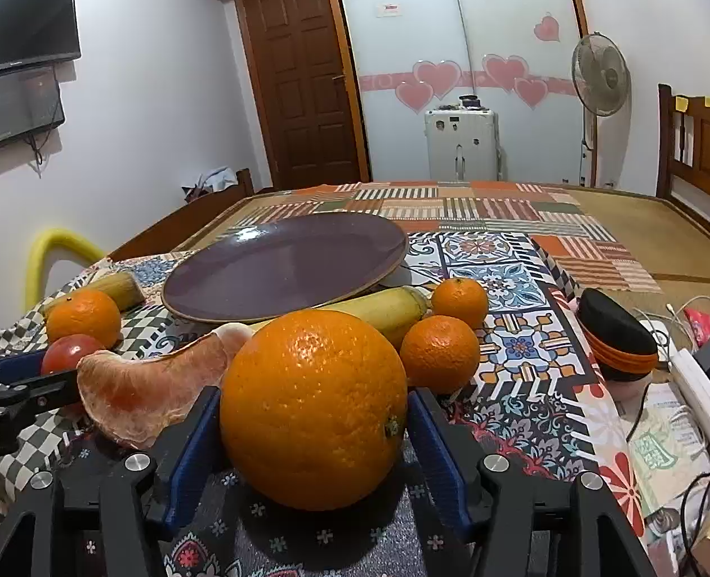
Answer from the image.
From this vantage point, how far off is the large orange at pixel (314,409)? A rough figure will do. About 9cm
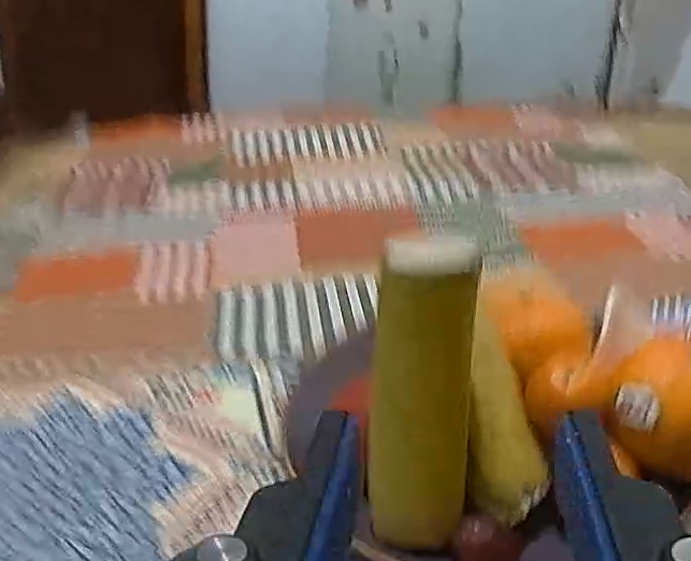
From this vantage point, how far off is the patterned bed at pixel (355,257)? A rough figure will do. About 86cm
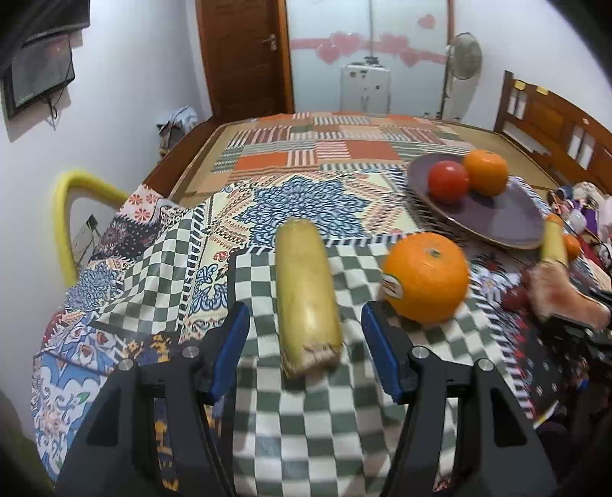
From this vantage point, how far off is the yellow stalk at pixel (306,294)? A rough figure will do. About 13cm
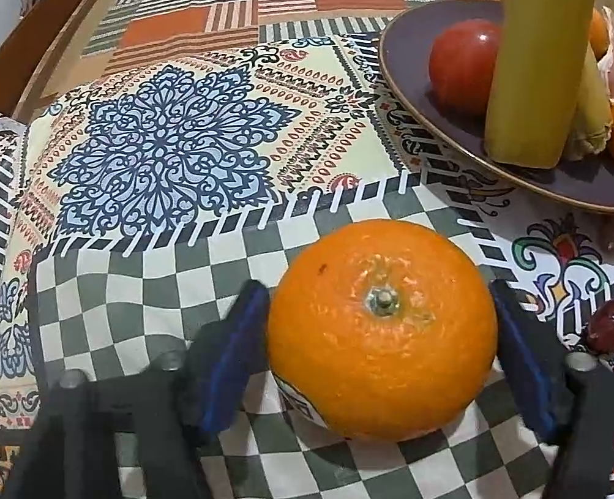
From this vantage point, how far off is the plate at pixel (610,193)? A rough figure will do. About 13cm
